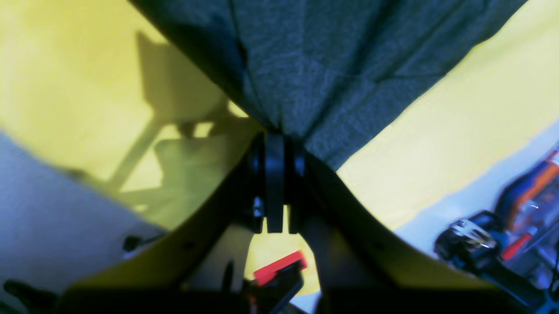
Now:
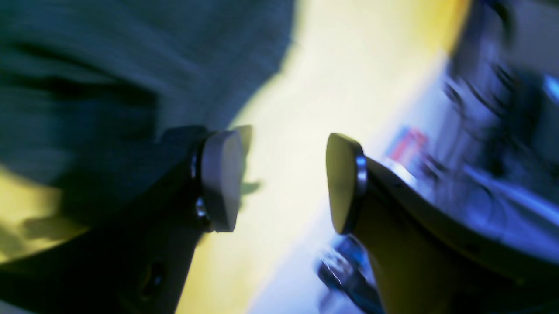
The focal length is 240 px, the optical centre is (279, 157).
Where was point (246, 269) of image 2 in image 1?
[394, 199]
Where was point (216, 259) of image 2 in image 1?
[385, 173]
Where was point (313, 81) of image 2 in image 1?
out of view
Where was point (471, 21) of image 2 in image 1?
out of view
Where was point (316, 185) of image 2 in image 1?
[502, 135]
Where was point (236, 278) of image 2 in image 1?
[382, 203]
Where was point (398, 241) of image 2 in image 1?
on the gripper
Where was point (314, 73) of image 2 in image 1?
out of view
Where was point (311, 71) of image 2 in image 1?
out of view
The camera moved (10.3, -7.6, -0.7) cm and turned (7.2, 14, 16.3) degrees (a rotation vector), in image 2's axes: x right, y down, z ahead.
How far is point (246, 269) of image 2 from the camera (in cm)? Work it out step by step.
In image 1: (394, 199)
Lens distortion: small
Without the rotation = (394, 199) rotated by (-7.2, -14, -16.3) degrees = (341, 201)
Disparity in x = 341 - 246 = 95 px
Pixels from centre = 341 - 279 = 62 px
Depth = (focal length * move right - pixels from centre * move ahead) / disparity = (240 * 10.3 - 62 * (-0.7)) / 95 = (2472 - (-43.4)) / 95 = 2515.4 / 95 = 26.5 cm
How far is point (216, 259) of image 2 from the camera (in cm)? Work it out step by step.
In image 1: (385, 173)
Lens distortion: small
Without the rotation = (385, 173) rotated by (-7.2, -14, -16.3) degrees = (326, 180)
Disparity in x = 326 - 216 = 110 px
Pixels from centre = 326 - 279 = 47 px
Depth = (focal length * move right - pixels from centre * move ahead) / disparity = (240 * 10.3 - 47 * (-0.7)) / 110 = (2472 - (-32.9)) / 110 = 2504.9 / 110 = 22.8 cm
